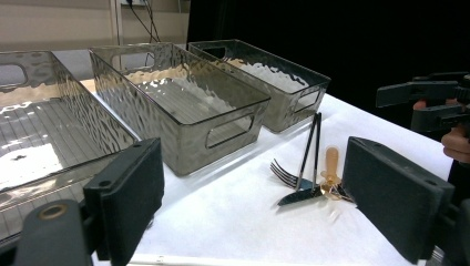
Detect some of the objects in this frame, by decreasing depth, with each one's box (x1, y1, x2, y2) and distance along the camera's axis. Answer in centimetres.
1. clear gray plastic bin: [90, 43, 269, 176], 41.3 cm
2. clear gray plastic bin: [188, 40, 330, 133], 37.7 cm
3. metal fork: [270, 113, 321, 191], 31.4 cm
4. clear gray plastic bin: [0, 51, 137, 239], 30.6 cm

